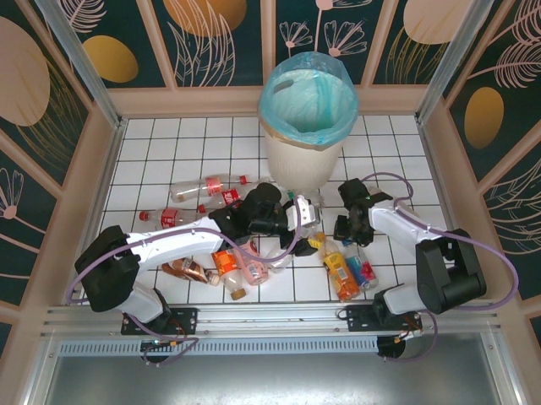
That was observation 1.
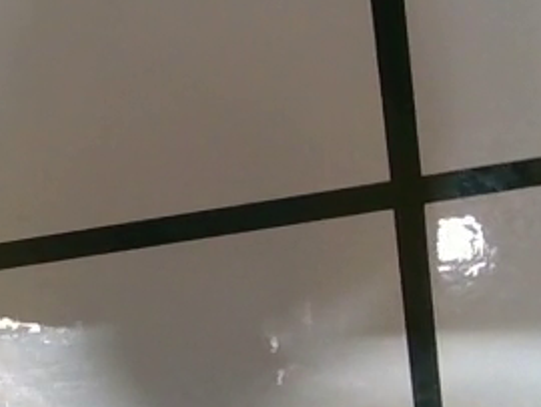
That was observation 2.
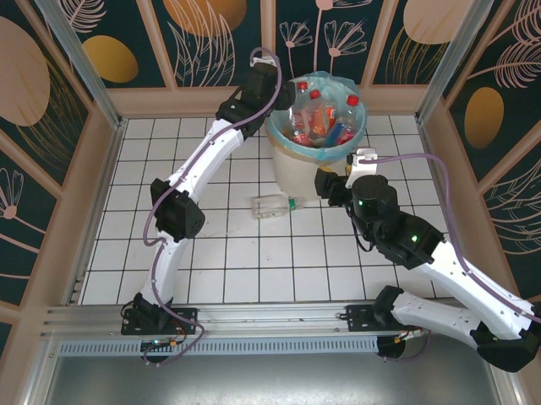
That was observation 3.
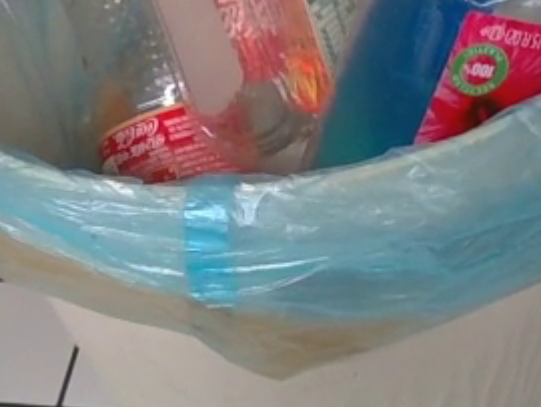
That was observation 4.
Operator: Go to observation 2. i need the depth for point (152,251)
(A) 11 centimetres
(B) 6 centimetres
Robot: A
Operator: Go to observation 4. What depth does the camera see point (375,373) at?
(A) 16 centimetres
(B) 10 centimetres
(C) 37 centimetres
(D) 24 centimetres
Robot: D
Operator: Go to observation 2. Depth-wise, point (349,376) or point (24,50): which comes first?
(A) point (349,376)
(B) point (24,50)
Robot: B
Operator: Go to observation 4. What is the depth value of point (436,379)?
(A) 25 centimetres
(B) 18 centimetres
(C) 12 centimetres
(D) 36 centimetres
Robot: A
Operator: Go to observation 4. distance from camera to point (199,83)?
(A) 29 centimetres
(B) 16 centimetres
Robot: A
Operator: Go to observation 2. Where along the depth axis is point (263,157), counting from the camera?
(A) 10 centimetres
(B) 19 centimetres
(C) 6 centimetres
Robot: A
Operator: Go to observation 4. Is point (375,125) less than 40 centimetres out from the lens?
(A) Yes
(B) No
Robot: A
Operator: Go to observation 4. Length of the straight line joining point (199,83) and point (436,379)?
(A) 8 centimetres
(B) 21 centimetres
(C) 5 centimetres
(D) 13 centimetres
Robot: D
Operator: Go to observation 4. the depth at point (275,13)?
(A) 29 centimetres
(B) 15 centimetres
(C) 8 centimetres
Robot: A
